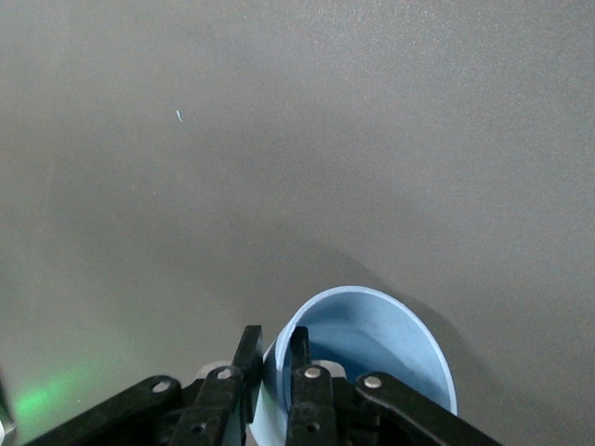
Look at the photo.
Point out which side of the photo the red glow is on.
The glow is green, not red; it's at the lower left.
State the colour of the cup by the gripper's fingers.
The cup is light blue.
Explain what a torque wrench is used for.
A torque wrench is used to tighten a bolt or nut to a set amount of turning force.
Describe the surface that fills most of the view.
A plain, smooth grey surface
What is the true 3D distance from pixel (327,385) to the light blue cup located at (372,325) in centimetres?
roughly 8.1 cm
